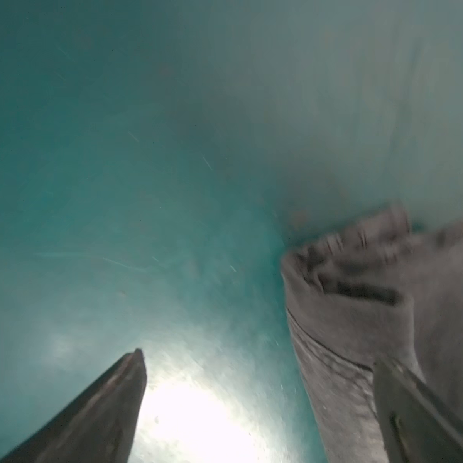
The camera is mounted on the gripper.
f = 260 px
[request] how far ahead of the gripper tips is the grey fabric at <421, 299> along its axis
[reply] Roughly 4.6 inches.
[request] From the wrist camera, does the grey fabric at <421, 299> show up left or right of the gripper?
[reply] Right.
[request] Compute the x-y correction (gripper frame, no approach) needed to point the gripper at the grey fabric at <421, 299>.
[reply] 5.7 inches right, 2.8 inches down.
